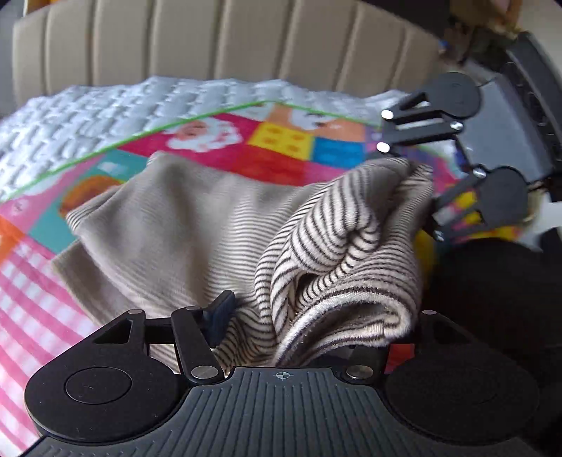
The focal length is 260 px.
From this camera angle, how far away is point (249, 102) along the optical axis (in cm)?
54.1

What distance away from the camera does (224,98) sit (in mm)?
537

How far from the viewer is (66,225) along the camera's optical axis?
0.709 feet

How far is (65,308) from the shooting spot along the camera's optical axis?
0.533 feet

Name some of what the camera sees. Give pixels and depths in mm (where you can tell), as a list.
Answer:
- quilted mattress (88, 112): 413 mm
- play mat (277, 147): 403 mm
- padded headboard (211, 42): 550 mm
- striped garment (217, 225)

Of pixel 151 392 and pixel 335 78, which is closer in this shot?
pixel 151 392

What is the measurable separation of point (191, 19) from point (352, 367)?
774mm

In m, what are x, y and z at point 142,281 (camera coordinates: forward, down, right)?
(0.143, 0.030, -0.085)

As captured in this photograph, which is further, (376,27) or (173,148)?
(376,27)

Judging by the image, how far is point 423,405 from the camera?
0.043 metres

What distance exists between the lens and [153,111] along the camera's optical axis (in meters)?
0.439

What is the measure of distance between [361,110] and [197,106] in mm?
434

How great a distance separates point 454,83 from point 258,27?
0.617 meters

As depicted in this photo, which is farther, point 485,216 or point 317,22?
point 317,22

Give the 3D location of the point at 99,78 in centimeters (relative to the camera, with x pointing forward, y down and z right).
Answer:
(52.2, -43.9, -52.6)

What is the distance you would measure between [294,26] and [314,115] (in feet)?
1.042

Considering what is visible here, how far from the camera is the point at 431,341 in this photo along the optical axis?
0.229ft

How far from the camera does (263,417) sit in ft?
0.152
